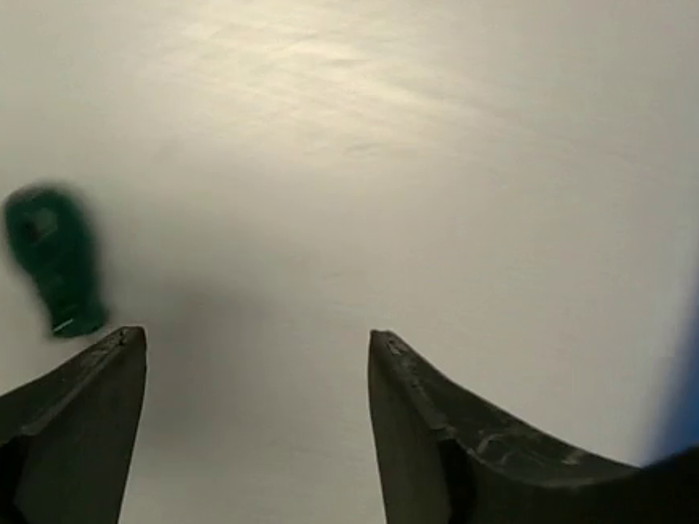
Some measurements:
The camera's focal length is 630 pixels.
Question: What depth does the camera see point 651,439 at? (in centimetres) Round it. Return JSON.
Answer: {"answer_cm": 33}

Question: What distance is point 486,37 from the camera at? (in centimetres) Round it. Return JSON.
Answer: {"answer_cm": 28}

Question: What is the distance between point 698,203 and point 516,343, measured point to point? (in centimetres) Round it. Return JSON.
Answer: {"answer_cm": 11}

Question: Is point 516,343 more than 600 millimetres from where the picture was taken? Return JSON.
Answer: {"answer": false}

